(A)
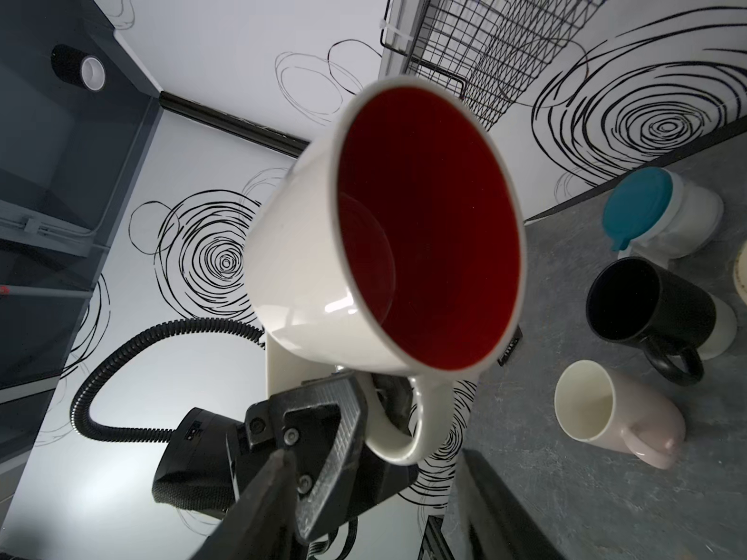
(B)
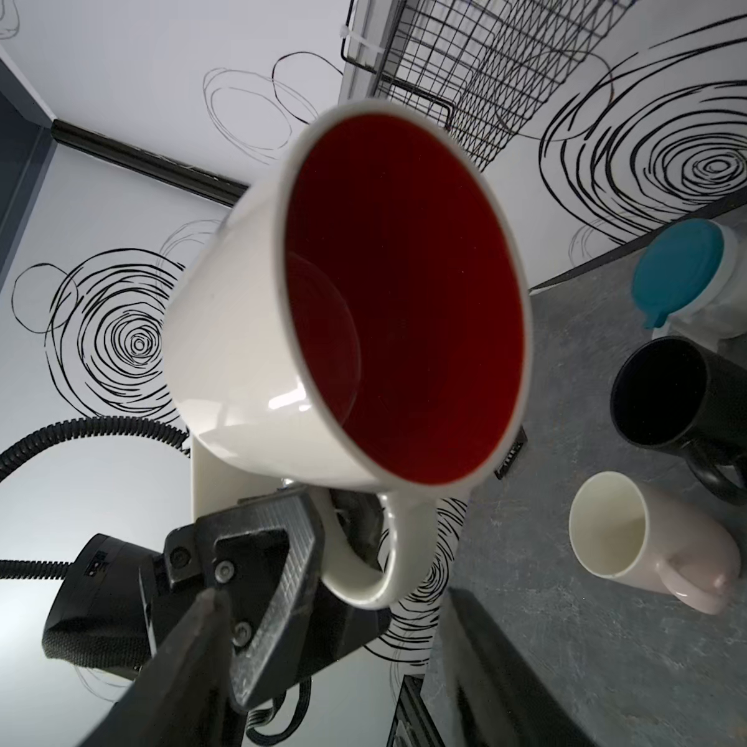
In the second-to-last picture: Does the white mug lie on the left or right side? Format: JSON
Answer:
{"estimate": "right"}
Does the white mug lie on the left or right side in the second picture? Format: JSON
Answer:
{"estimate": "right"}
